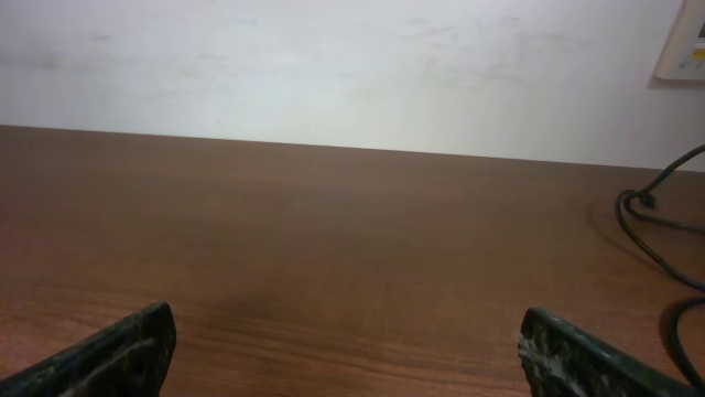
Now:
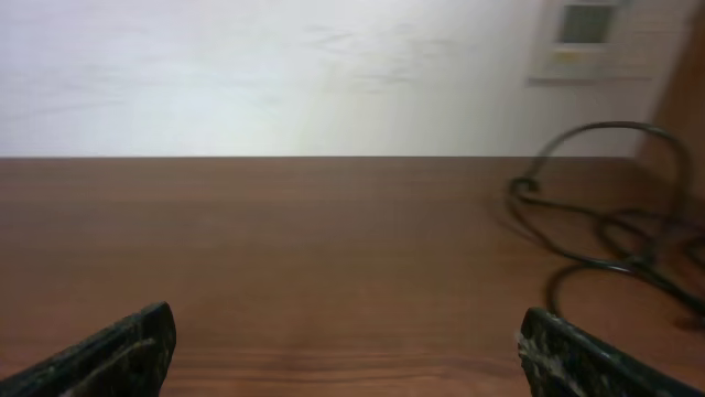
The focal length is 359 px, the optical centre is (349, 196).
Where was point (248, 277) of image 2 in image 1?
[334, 262]
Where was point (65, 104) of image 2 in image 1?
[182, 89]
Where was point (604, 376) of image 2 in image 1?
on the gripper
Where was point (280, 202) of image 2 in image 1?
[366, 193]
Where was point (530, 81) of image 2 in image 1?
[656, 81]
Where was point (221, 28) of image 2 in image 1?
[324, 21]
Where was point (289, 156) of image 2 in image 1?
[375, 149]
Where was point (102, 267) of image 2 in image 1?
[206, 237]
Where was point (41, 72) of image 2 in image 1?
[167, 60]
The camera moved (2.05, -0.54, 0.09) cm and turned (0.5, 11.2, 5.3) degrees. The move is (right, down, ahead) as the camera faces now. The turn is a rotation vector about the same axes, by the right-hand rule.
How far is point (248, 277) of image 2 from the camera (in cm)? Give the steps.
In image 1: (334, 262)
Lens distortion: small
Corrected for the turn = (334, 262) rotated by (-0.5, -11.2, -5.3) degrees = (269, 271)
Shift in x = 269 - 248 = 21 px
Pixels from centre = 269 - 349 = -80 px
Depth = (focal length · move right - pixels from centre · move ahead) / shift = (359 · 2.05 - (-80) · 0.09) / 21 = (735.95 - (-7.2)) / 21 = 743.15 / 21 = 35.4 cm
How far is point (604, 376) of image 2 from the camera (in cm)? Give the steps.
In image 1: it moves with the camera, so can't triangulate
Depth ≈ 6.4 cm
